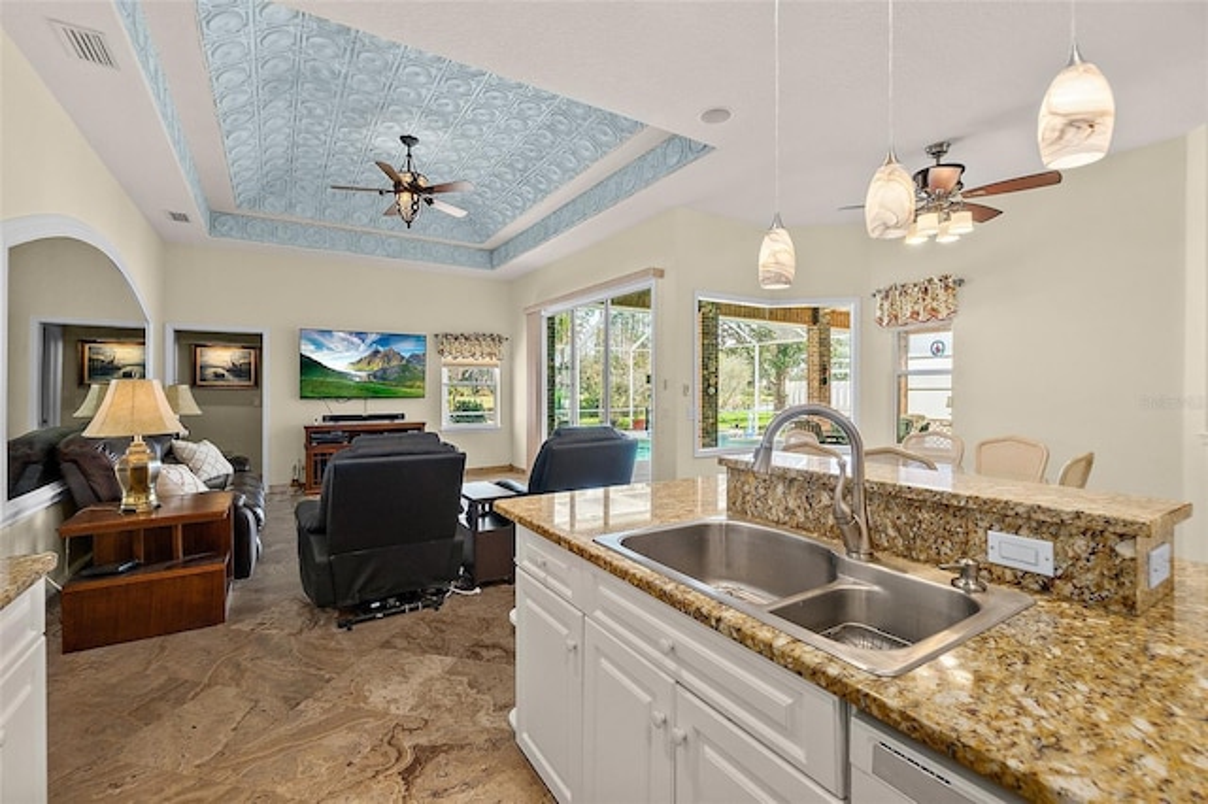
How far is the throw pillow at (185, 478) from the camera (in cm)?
356.8
